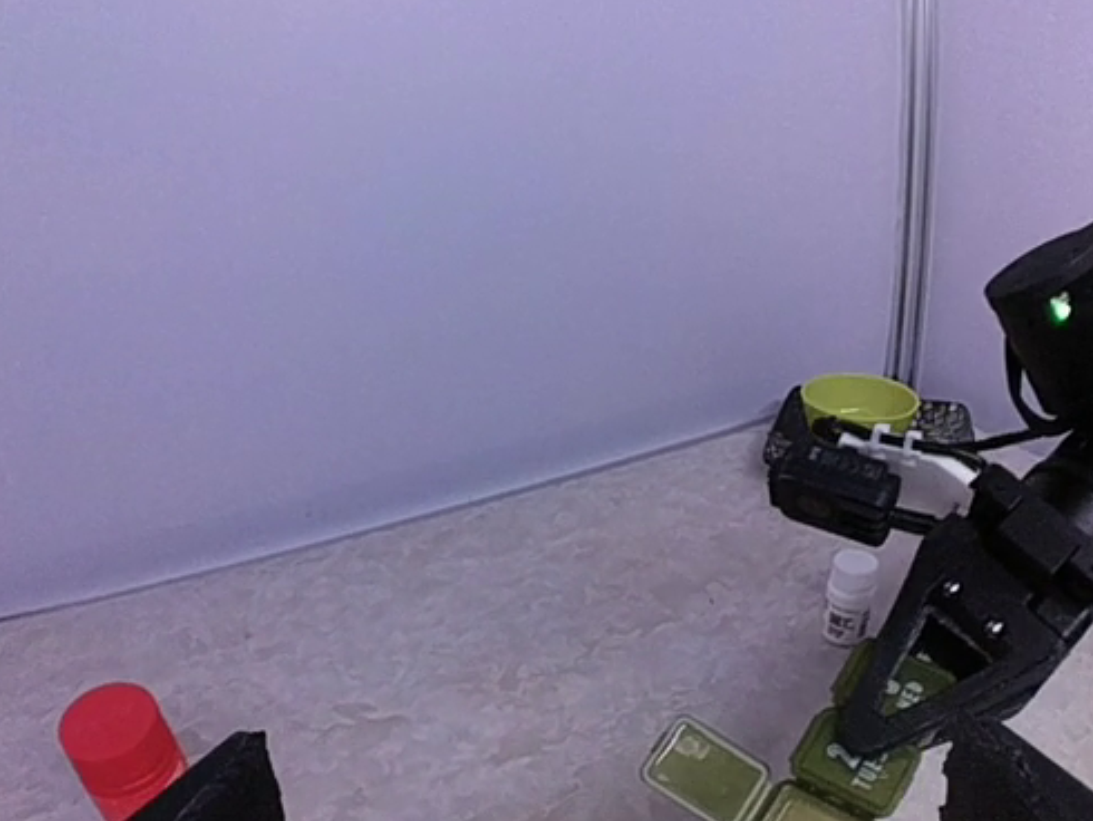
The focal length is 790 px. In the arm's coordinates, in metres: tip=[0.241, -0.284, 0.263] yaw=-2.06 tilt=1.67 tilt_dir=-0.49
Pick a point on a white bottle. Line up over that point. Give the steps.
White bottle: pixel (855, 567)
Going straight down, the gripper lands: below the image
Error right in the image ≈ 0.155 m
Error up in the image ≈ 0.326 m
Image right, in the arm's axes = (cos(yaw), sin(yaw)) = (cos(-2.06), sin(-2.06)) = (-0.470, -0.883)
Image up, in the arm's axes = (-sin(yaw), cos(yaw)) = (0.883, -0.470)
Move = error right × image right + error up × image up = 0.155 × (-0.470, -0.883) + 0.326 × (0.883, -0.470) = (0.215, -0.290) m
Goal = tip + move = (0.241, -0.284) + (0.215, -0.290) = (0.456, -0.574) m
Length of the move = √(0.215² + (-0.290)²) = 0.361 m
Lined up already (within 0.02 m)? 0.361 ≥ 0.02, so no
